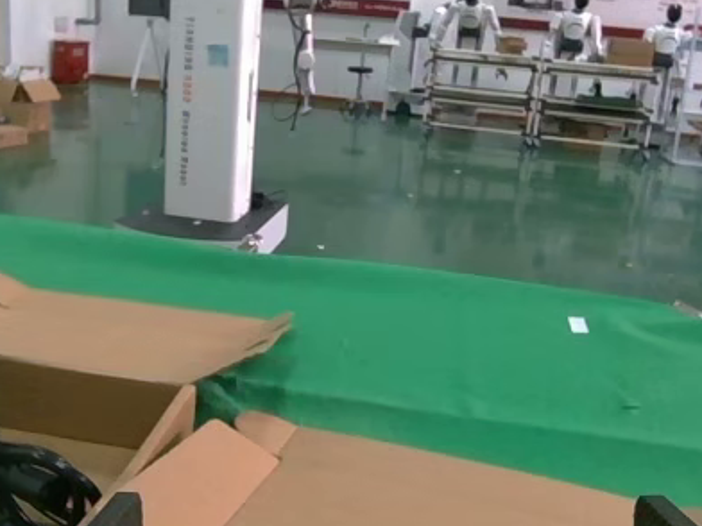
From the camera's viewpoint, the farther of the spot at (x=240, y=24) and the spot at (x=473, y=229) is the spot at (x=473, y=229).
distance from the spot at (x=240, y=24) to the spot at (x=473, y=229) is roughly 178 centimetres
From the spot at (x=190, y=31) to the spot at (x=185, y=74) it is 15 centimetres.
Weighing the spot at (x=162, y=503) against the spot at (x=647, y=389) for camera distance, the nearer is the spot at (x=162, y=503).
